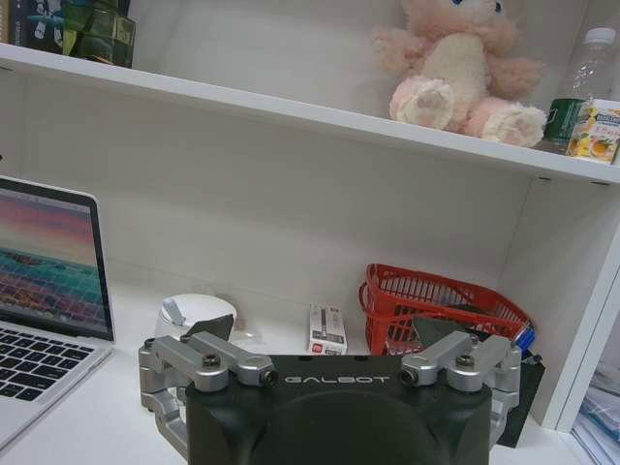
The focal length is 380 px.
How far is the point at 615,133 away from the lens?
1.515 feet

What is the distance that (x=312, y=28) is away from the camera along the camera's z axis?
2.145 feet

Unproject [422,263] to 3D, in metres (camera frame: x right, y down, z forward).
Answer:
(0.223, 0.052, 0.715)

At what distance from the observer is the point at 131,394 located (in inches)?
15.99

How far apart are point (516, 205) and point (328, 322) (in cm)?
39.7

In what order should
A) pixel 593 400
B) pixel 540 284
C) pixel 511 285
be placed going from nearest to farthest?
pixel 593 400 → pixel 540 284 → pixel 511 285

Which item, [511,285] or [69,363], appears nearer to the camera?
[69,363]

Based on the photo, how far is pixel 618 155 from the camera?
0.47m

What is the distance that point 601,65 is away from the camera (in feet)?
1.65

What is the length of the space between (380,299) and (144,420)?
34.1 centimetres

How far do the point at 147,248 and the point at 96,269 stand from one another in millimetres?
329

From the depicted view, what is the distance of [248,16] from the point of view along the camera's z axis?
2.167 ft

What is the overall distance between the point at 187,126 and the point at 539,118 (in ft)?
1.87

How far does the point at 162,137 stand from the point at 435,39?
0.50 m

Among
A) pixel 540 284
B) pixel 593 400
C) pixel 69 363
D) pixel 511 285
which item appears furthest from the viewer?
pixel 511 285

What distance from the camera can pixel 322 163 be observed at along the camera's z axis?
27.46 inches

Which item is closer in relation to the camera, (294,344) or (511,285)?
(294,344)

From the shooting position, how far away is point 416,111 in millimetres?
467

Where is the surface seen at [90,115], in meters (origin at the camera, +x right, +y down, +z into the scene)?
(-0.412, -0.230, 0.724)

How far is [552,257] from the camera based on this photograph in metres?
0.56

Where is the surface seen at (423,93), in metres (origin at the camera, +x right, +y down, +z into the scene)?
(0.144, -0.172, 0.455)

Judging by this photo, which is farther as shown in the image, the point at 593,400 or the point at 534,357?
the point at 593,400

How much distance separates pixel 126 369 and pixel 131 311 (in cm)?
15.6
